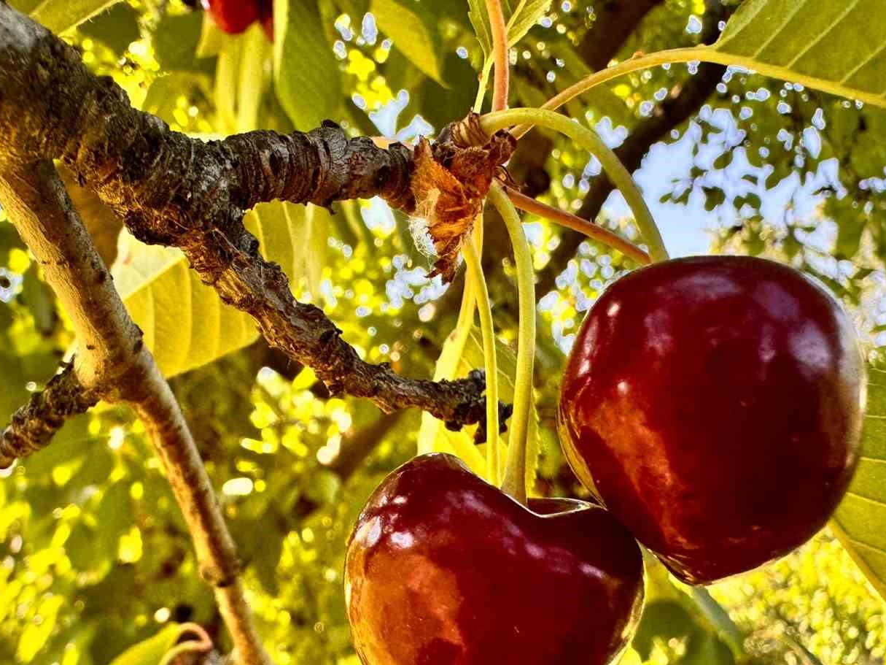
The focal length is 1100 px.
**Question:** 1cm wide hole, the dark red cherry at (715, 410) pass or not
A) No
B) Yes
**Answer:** A

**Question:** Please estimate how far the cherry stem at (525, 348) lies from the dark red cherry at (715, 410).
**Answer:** 2.0cm.

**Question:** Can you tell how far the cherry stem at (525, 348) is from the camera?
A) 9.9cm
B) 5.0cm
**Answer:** A

